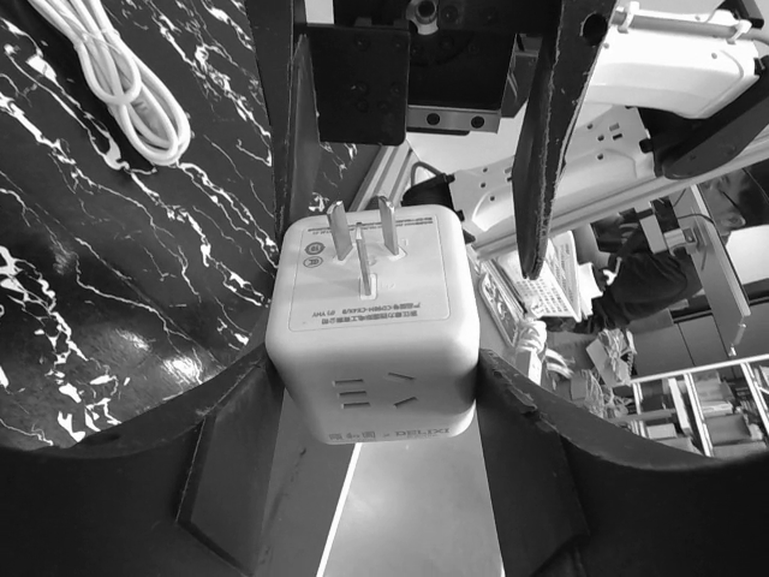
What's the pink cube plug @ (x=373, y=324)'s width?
0.055 m
